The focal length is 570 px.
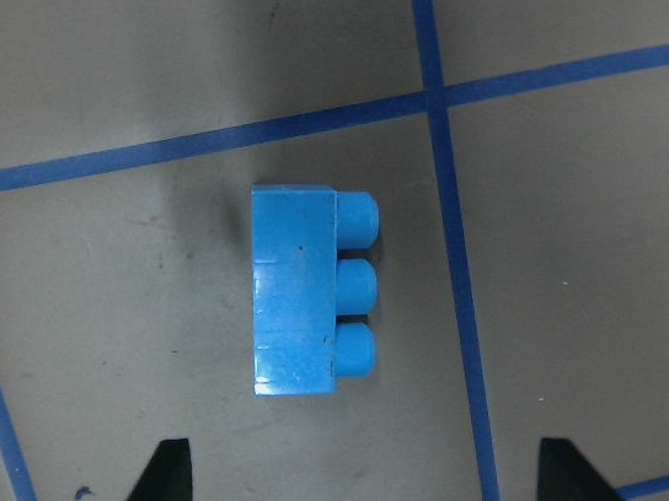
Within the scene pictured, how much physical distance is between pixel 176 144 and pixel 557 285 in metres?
0.202

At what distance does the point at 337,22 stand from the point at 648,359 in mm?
239

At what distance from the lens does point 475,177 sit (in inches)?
10.98

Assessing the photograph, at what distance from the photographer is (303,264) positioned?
244 millimetres

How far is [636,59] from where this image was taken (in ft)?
0.907

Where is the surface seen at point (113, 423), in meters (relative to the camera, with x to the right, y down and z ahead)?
(-0.110, 0.086, 0.283)

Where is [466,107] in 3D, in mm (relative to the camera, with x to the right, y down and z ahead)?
(63, -68, 272)

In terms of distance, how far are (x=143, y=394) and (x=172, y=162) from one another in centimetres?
11.6

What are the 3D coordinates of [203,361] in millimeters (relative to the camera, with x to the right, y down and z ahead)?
(-65, 55, 282)

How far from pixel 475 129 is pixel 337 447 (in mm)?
176

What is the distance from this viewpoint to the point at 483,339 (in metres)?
0.297

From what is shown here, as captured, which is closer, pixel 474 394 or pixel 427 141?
pixel 427 141

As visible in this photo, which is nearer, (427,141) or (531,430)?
(427,141)

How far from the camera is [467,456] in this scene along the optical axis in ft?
1.014

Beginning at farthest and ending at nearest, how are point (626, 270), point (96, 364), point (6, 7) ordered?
point (626, 270) → point (96, 364) → point (6, 7)

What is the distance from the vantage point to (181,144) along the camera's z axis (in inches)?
10.25

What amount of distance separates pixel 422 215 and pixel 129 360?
16.0cm

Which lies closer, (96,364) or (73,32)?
(73,32)

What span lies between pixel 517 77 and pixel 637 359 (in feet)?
0.539

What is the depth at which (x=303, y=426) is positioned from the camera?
11.62 inches

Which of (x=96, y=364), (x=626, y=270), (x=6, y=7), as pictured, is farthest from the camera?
(x=626, y=270)

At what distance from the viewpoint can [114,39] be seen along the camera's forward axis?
0.816 feet

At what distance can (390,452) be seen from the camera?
0.995ft
